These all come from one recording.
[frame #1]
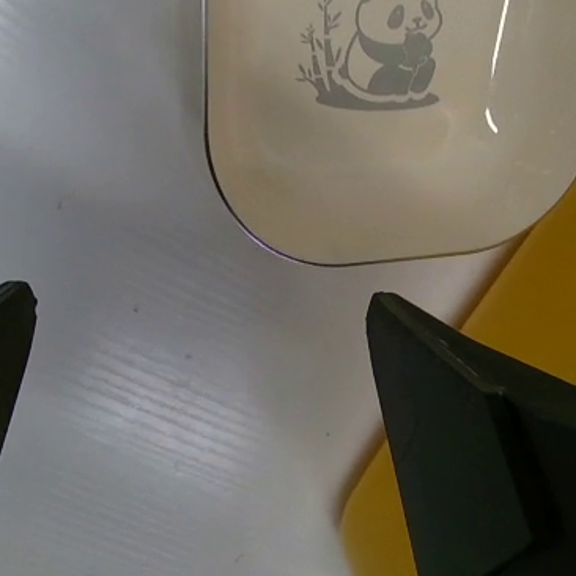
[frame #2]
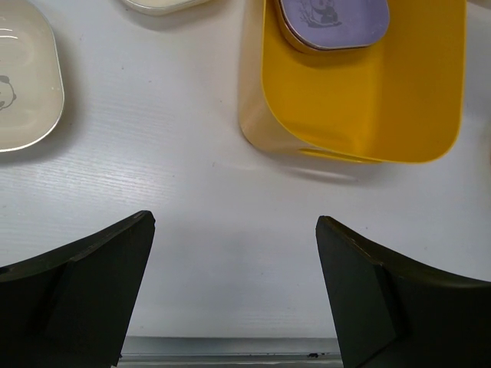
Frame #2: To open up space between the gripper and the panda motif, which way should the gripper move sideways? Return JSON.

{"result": "right"}

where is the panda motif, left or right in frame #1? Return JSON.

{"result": "right"}

